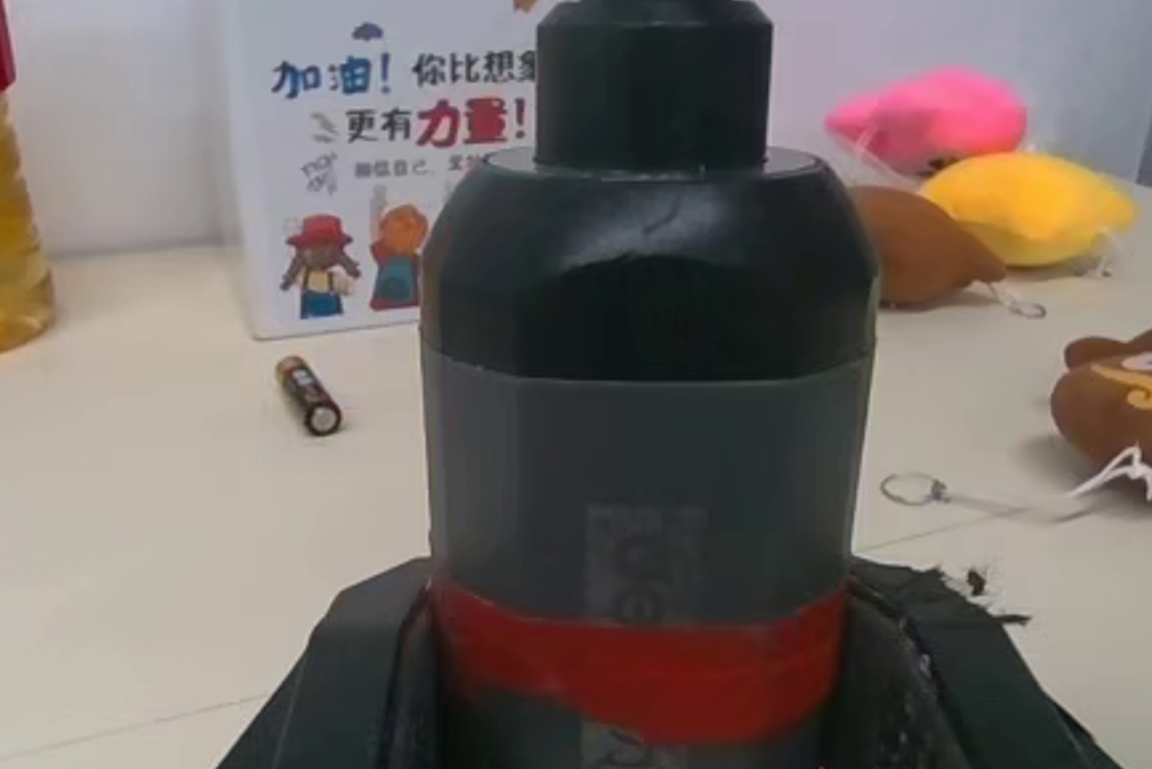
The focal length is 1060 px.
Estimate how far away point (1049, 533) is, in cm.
32.7
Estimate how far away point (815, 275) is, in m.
0.07
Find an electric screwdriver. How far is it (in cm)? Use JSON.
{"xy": [645, 384], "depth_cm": 6.9}
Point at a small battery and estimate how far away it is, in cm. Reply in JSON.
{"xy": [304, 397], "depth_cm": 37.6}
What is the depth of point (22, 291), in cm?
44.7
